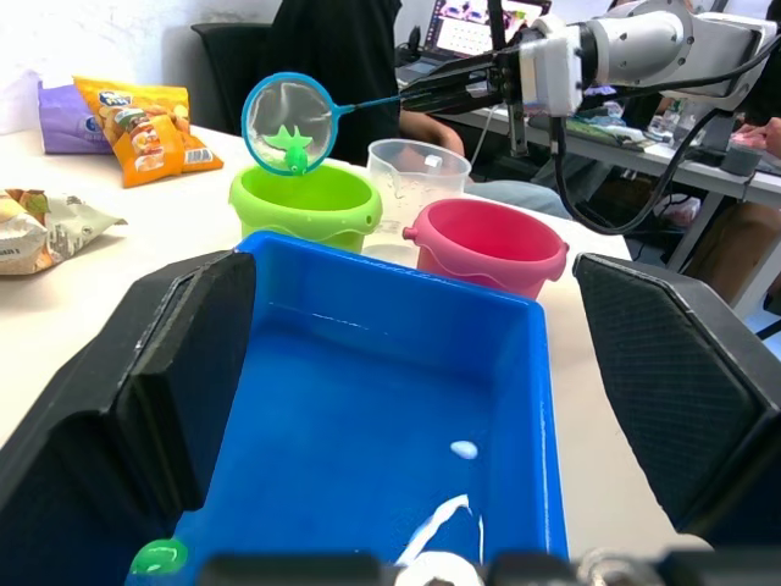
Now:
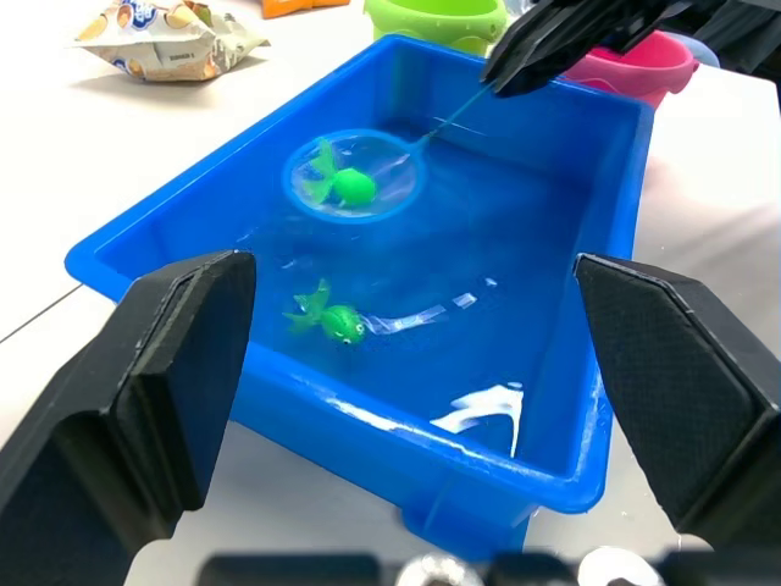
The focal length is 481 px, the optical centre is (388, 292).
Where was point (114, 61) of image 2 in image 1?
out of view
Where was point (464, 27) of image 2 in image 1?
[338, 221]
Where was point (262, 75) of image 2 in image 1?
[117, 257]
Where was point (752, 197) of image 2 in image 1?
hidden
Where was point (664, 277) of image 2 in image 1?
on the gripper
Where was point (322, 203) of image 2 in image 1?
hidden
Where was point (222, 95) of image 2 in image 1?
[61, 289]
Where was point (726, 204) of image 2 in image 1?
hidden
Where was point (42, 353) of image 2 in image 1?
out of view
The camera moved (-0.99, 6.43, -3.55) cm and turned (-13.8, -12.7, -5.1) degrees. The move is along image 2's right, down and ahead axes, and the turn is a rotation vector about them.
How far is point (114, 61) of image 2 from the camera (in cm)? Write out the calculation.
Same point in image 1: out of view, so can't triangulate
Estimated depth ~ 40.0 cm
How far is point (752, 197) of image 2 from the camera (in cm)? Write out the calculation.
Same point in image 1: hidden, so can't triangulate
Estimated depth ~ 39.6 cm
